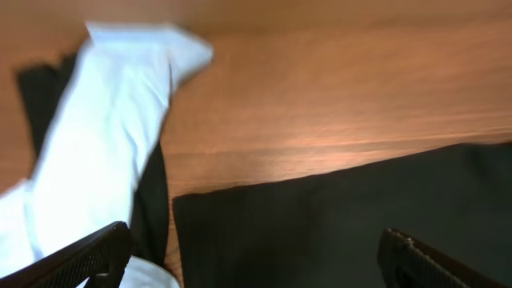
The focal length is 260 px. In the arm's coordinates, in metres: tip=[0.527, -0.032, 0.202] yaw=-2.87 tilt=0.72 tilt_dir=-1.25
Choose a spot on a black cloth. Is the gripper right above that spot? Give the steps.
Black cloth: at (283, 234)
Where the gripper would land: (263, 222)
Error right in the picture ≈ 0.022 m
Error up in the picture ≈ -0.013 m
Picture right, in the arm's axes = (cos(yaw), sin(yaw)) = (cos(-2.87), sin(-2.87)) = (-0.963, -0.268)
Picture up, in the arm's axes = (-sin(yaw), cos(yaw)) = (0.268, -0.963)
Move = error right · picture right + error up · picture up = 0.022 · (-0.963, -0.268) + (-0.013) · (0.268, -0.963) = (-0.025, 0.007) m
Target = tip + move = (0.527, -0.032) + (-0.025, 0.007) = (0.502, -0.025) m
Length of the move = √((-0.025)² + 0.007²) = 0.026 m
Lined up (within 0.02 m)? 0.026 ≥ 0.02, so no
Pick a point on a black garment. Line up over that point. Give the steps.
Black garment: at (43, 79)
Where the gripper would land: (263, 222)
Error right in the picture ≈ -0.277 m
Error up in the picture ≈ 0.168 m
Picture right, in the arm's axes = (cos(yaw), sin(yaw)) = (cos(-2.87), sin(-2.87)) = (-0.963, -0.268)
Picture up, in the arm's axes = (-sin(yaw), cos(yaw)) = (0.268, -0.963)
Move = error right · picture right + error up · picture up = -0.277 · (-0.963, -0.268) + 0.168 · (0.268, -0.963) = (0.312, -0.088) m
Target = tip + move = (0.527, -0.032) + (0.312, -0.088) = (0.839, -0.120) m
Length of the move = √(0.312² + (-0.088)²) = 0.324 m
Lined up to begin with (within 0.02 m)? 0.324 ≥ 0.02, so no
